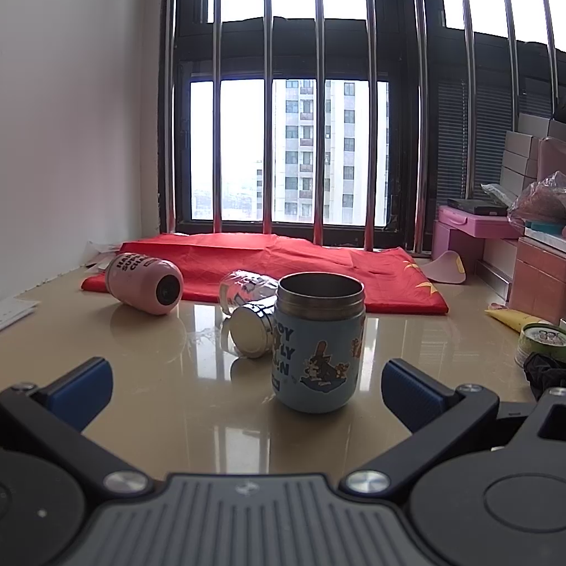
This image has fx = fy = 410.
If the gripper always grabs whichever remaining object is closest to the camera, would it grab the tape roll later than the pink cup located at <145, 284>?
no

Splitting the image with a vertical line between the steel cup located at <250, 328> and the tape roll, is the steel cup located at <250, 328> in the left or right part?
left

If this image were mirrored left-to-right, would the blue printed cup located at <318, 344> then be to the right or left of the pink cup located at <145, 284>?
left

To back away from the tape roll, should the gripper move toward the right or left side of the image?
left

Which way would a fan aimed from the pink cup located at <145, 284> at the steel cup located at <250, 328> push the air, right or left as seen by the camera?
right

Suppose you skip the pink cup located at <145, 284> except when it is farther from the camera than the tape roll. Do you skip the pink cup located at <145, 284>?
no

